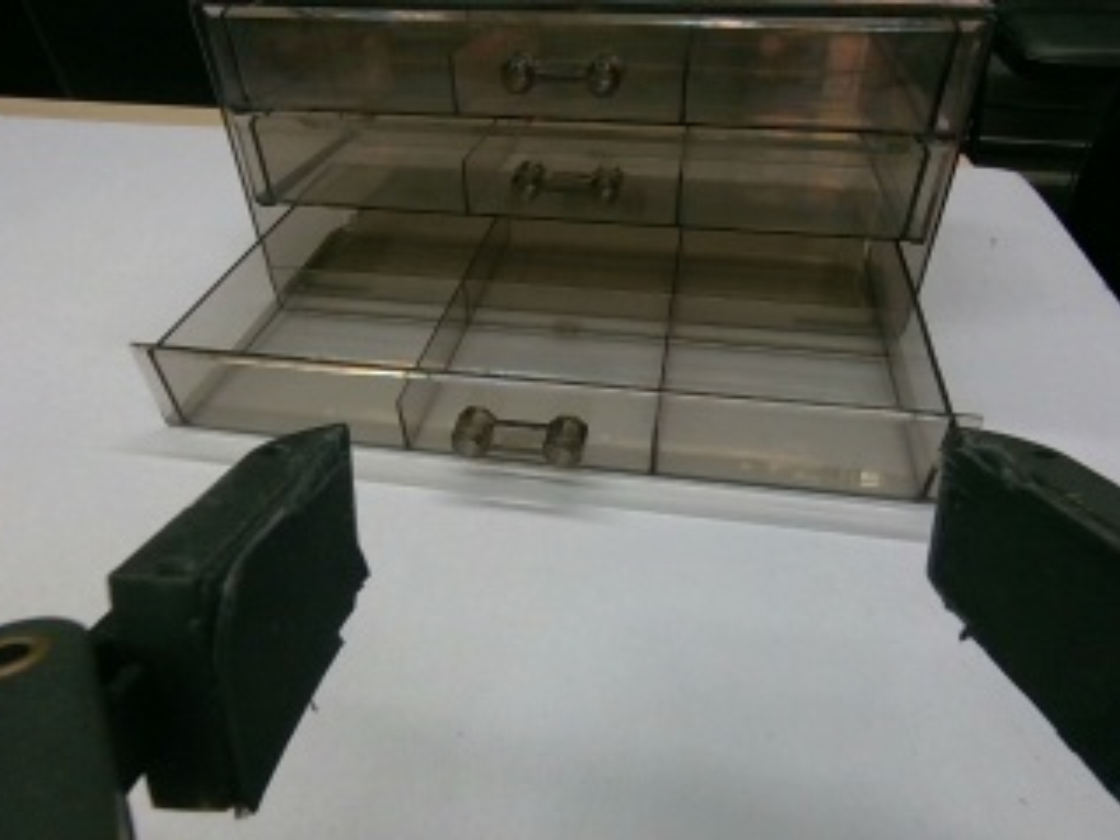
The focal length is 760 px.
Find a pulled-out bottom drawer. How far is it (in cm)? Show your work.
Pixel: (698, 355)
Opposite edges: (198, 307), (937, 373)
Size in the image = √((937 − 198)² + (373 − 307)²) = 742 px
True size ≈ 23.0 cm
Distance = focal length × true size / size in the image = 760 × 23.0 / 742 = 23.6 cm
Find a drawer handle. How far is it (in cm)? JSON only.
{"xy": [523, 71], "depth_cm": 22.6}
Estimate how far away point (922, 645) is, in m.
0.169
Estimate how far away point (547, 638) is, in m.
0.171
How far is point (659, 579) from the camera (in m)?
0.184
